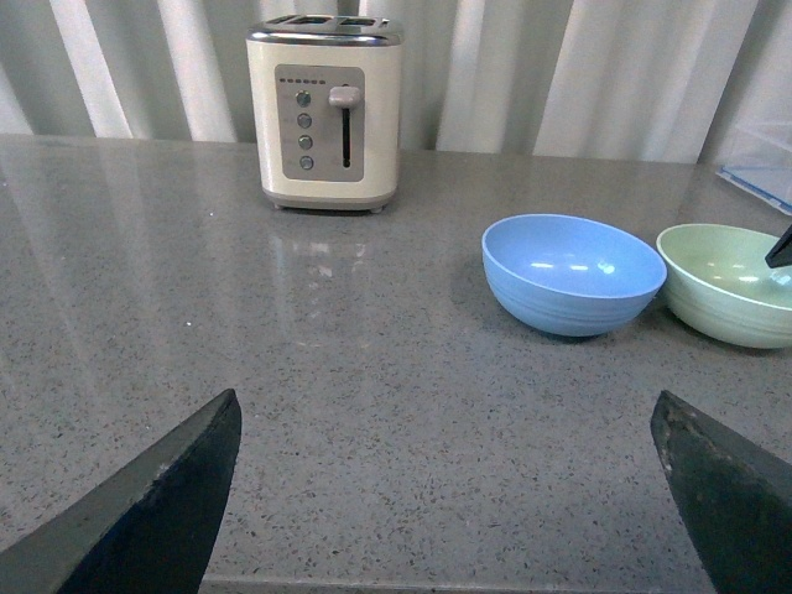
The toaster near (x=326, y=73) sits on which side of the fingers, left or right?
left

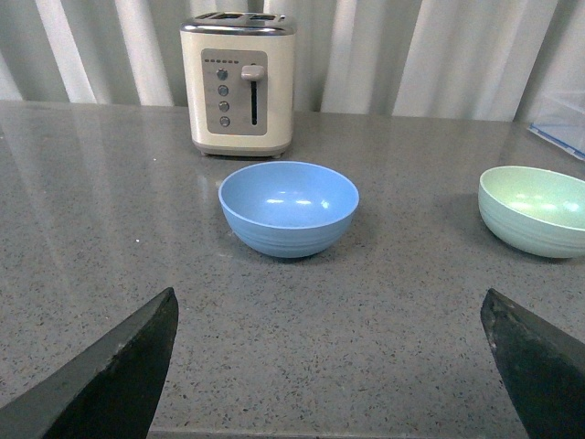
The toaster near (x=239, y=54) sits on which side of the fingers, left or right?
left

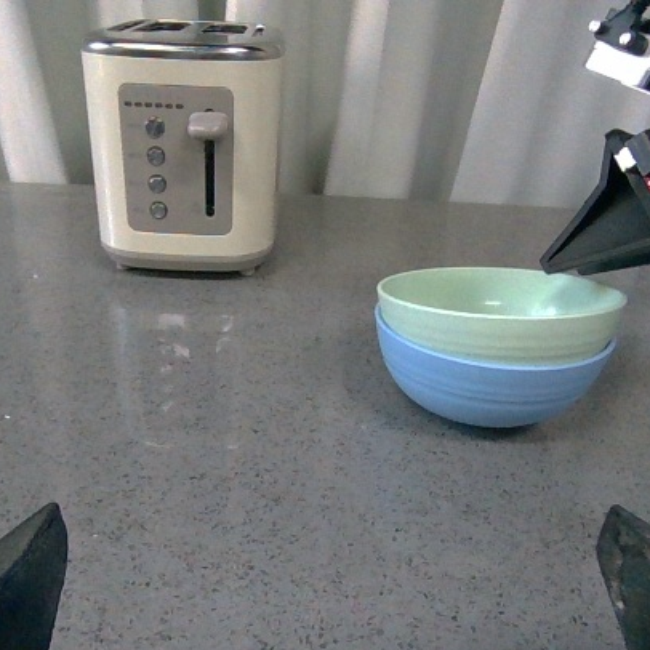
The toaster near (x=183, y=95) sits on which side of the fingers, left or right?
left

